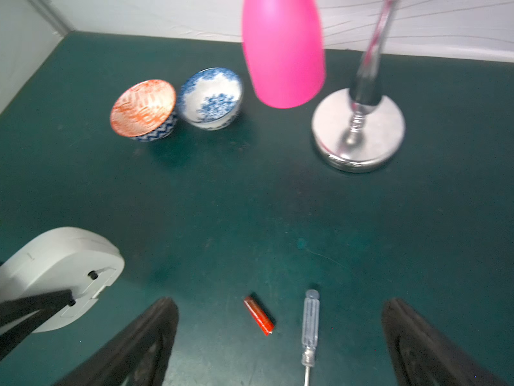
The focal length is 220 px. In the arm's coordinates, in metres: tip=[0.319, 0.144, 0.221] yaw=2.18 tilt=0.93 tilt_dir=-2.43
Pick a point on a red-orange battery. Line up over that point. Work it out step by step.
Red-orange battery: pixel (260, 318)
Going straight down, the gripper lands at: (296, 308)
Gap right in the picture ≈ -0.047 m
Gap up in the picture ≈ -0.012 m
Picture right, in the arm's axes = (cos(yaw), sin(yaw)) = (cos(2.18), sin(2.18)) = (-0.572, 0.820)
Picture up, in the arm's axes = (-sin(yaw), cos(yaw)) = (-0.820, -0.572)
Move = gap right × picture right + gap up × picture up = -0.047 × (-0.572, 0.820) + (-0.012) × (-0.820, -0.572) = (0.037, -0.032) m
Goal = tip + move = (0.319, 0.144) + (0.037, -0.032) = (0.356, 0.112) m
Length of the move = √(0.037² + (-0.032)²) = 0.049 m
Lined up to begin with (within 0.02 m)? 0.049 ≥ 0.02, so no
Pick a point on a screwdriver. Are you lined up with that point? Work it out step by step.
Screwdriver: pixel (312, 296)
Going straight down, the gripper lands at: (296, 308)
Gap right in the picture ≈ 0.020 m
Gap up in the picture ≈ 0.013 m
Picture right, in the arm's axes = (cos(yaw), sin(yaw)) = (cos(2.18), sin(2.18)) = (-0.572, 0.820)
Picture up, in the arm's axes = (-sin(yaw), cos(yaw)) = (-0.820, -0.572)
Move = gap right × picture right + gap up × picture up = 0.020 × (-0.572, 0.820) + 0.013 × (-0.820, -0.572) = (-0.022, 0.009) m
Goal = tip + move = (0.319, 0.144) + (-0.022, 0.009) = (0.297, 0.153) m
Length of the move = √((-0.022)² + 0.009²) = 0.024 m
Lined up (within 0.02 m)? 0.024 ≥ 0.02, so no
